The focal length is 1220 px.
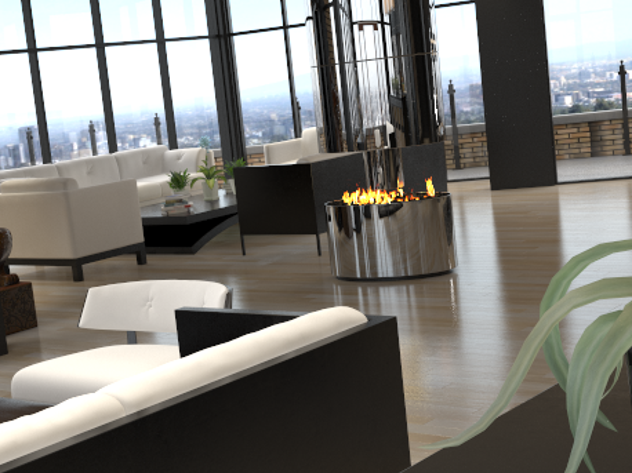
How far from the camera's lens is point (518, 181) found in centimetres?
1306

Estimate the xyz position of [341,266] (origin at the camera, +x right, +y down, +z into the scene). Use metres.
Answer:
(0.17, 0.21, 8.48)

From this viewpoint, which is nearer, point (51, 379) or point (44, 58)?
point (51, 379)

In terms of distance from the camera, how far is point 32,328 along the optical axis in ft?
25.9

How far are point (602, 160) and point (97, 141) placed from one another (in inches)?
210

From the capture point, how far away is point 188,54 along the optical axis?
14.5 metres

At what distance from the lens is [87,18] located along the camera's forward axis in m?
13.2

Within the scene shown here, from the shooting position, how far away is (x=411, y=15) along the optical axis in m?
8.07

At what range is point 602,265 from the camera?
8.11 meters

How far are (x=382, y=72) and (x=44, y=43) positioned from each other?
5.71 meters

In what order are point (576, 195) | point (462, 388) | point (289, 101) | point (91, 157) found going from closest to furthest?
1. point (462, 388)
2. point (576, 195)
3. point (91, 157)
4. point (289, 101)

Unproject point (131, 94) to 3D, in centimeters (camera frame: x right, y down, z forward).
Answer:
(-209, -161, 1371)

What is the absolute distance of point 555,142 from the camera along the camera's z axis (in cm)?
1303

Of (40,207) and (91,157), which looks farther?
(91,157)

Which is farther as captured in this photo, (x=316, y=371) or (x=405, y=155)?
(x=405, y=155)

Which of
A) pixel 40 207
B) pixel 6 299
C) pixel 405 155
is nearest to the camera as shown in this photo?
pixel 6 299

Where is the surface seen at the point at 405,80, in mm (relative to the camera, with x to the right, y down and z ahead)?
(573, -1019, 8104)

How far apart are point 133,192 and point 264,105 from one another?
497 cm

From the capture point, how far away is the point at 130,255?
11.0m

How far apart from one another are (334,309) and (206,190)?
8.44 meters

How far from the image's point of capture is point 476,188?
13.6 metres

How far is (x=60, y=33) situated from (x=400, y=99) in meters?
5.90

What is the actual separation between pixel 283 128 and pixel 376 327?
1171 centimetres
